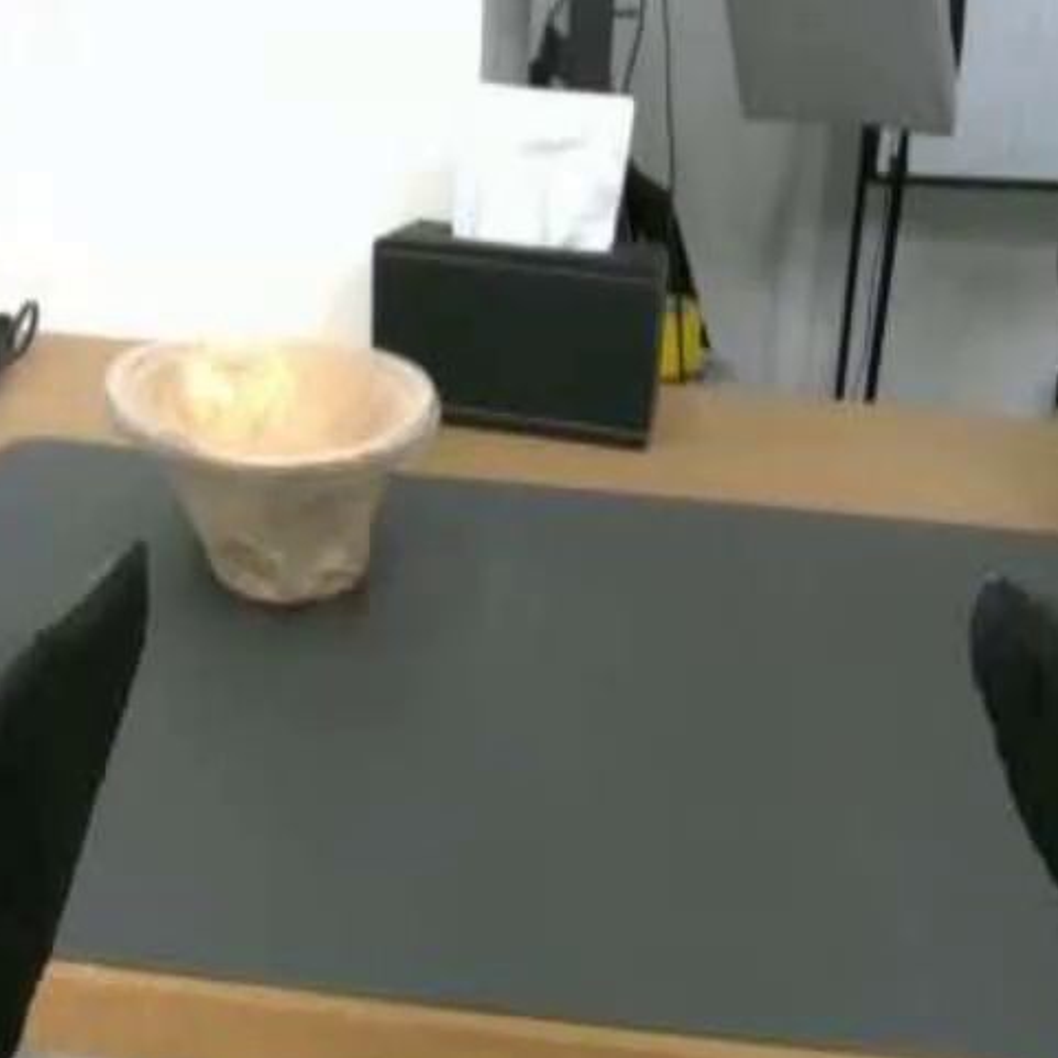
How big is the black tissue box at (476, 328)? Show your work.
Physical size: about 19.6 cm
Endpoints: (374, 318), (661, 347)
Size in the image = sqrt((661 - 374)^2 + (347 - 318)^2) = 288 px
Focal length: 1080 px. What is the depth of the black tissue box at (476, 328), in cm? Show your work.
Distance = focal length * physical size / size in the image = 1080 * 19.6 / 288 = 73.5 cm
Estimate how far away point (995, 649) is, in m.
0.123
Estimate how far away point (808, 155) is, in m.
3.017
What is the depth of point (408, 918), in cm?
33.2
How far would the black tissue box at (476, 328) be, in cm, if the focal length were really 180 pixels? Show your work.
Distance = focal length * physical size / size in the image = 180 * 19.6 / 288 = 12.3 cm
